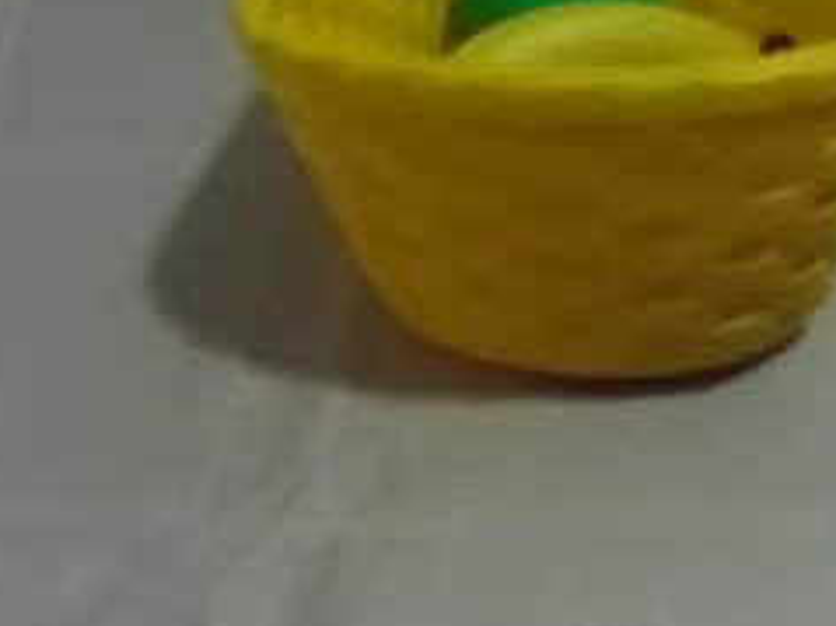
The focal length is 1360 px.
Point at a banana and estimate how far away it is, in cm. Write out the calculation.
Pixel: (620, 33)
Opposite edges: (480, 33), (736, 33)
Apparent span = 736 - 480 = 256 px
True span: about 8.5 cm
Depth = focal length * true span / apparent span = 1360 * 8.5 / 256 = 45.2 cm
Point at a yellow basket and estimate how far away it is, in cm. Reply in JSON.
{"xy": [596, 218], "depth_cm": 32.6}
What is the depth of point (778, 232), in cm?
33.6
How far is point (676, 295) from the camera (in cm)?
34.7
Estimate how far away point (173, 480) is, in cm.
36.4
